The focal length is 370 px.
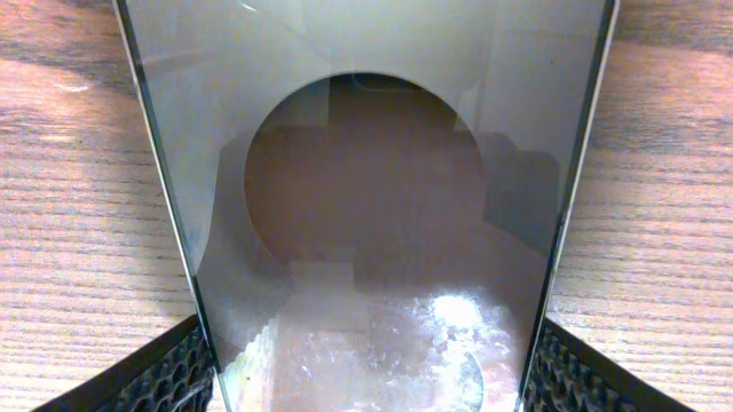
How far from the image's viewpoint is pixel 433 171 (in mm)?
76

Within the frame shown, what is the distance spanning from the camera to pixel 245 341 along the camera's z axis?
0.089m

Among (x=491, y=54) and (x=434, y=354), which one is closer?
(x=491, y=54)

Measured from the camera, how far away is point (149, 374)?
70 millimetres

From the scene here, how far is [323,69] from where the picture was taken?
0.069 m

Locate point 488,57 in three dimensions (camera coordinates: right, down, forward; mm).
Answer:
(22, -27, 68)

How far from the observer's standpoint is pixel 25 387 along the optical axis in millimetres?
108

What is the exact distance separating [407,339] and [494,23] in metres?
0.070

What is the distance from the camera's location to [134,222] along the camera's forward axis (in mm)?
84

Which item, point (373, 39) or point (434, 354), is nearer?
point (373, 39)

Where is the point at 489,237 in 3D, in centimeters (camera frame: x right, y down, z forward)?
(2.6, 0.7, 8.1)

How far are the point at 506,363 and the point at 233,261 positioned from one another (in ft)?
0.229

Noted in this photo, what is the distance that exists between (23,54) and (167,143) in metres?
0.030

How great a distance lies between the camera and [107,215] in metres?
0.084

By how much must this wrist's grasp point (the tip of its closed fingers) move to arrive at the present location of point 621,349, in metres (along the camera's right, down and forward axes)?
(0.068, 0.004, 0.003)

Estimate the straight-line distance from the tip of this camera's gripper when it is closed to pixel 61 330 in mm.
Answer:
82

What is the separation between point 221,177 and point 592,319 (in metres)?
0.096

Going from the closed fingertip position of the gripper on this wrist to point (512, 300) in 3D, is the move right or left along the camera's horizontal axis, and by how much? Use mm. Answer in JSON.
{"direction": "right", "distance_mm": 34}

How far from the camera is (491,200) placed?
0.079 meters

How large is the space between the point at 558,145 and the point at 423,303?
0.147 ft

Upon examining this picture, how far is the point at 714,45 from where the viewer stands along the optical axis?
67 mm

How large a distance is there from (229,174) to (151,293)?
0.137 ft

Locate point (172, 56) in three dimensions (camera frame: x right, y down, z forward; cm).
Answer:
(-3.7, -2.8, 6.8)

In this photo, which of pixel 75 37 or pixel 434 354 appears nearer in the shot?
pixel 75 37
